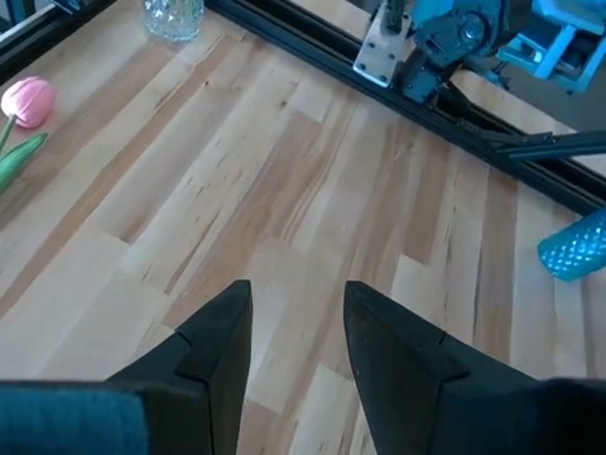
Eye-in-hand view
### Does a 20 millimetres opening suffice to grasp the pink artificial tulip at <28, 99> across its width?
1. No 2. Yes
1.

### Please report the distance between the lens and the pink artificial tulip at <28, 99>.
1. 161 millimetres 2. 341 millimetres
2.

